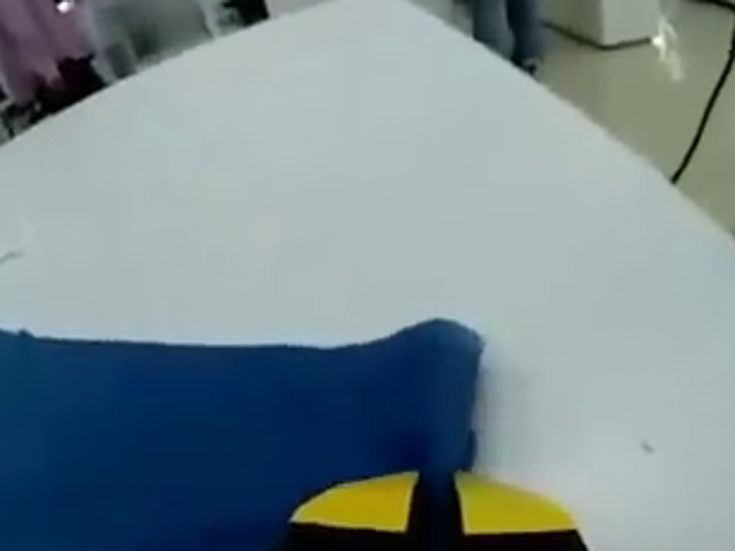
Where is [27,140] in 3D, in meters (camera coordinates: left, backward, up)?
(0.663, -0.794, 0.243)

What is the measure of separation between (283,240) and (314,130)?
0.135 m

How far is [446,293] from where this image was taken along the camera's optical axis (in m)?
0.211

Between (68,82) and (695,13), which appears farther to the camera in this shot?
(695,13)

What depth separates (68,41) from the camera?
1441 mm

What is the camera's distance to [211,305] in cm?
25.5

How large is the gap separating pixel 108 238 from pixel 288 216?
16.4cm

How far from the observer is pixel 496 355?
181 millimetres

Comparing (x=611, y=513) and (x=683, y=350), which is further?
(x=683, y=350)

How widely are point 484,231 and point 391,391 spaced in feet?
0.326

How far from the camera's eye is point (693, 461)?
0.409 ft

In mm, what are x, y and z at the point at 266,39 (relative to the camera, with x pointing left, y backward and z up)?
(157, -690, 347)

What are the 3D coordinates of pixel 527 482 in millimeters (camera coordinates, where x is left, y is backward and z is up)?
(-48, -141, -64)

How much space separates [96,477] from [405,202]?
0.673 feet

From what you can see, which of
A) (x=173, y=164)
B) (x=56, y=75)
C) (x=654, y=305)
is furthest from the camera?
(x=56, y=75)

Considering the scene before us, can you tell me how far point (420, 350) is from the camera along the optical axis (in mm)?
174

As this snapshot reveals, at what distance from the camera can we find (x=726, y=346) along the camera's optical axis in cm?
14.6

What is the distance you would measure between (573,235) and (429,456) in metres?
0.128

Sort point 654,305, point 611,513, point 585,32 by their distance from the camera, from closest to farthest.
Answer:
point 611,513, point 654,305, point 585,32

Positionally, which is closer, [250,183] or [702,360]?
[702,360]

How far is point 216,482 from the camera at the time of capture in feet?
0.551

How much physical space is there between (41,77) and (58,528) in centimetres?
179.5

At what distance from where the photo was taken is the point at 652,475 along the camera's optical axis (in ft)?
0.417
